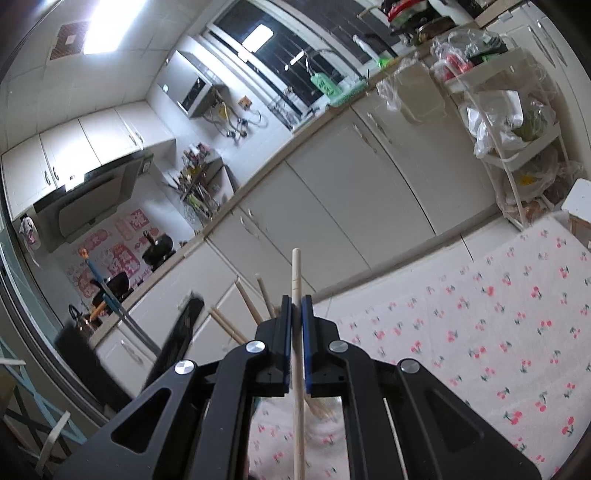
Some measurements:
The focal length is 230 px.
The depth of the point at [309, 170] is 937 millimeters.
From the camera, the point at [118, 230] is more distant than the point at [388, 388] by 1305 millimeters.
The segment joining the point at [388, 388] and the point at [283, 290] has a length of 1362 millimeters.
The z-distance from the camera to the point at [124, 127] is 1261 millimeters.
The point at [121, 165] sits 1097 millimeters from the camera.
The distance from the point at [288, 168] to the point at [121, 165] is 1154 millimeters.
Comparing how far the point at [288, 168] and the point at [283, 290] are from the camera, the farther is the point at [283, 290].
